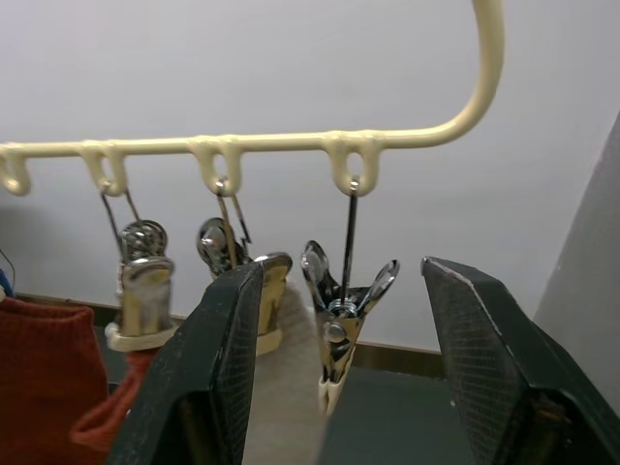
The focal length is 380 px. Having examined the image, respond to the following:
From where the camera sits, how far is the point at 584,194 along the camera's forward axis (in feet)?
2.52

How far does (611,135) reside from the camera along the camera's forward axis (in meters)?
0.70

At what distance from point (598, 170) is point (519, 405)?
2.859 ft

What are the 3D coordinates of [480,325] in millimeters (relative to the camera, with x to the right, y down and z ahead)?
(33, 19, 73)

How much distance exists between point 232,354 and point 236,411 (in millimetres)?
12

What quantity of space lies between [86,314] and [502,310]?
233 millimetres

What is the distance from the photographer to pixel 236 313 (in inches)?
2.96

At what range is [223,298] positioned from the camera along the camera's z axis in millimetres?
78

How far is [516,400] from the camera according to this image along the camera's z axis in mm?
62

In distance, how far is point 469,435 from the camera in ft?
0.25

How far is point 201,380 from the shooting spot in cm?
6.0

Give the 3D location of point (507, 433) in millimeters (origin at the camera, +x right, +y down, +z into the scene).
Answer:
(34, 36, 65)

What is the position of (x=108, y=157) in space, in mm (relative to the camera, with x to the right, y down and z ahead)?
(-94, -33, 174)

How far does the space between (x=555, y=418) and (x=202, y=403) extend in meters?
0.06

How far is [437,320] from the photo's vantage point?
10.0cm

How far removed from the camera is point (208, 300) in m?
0.08
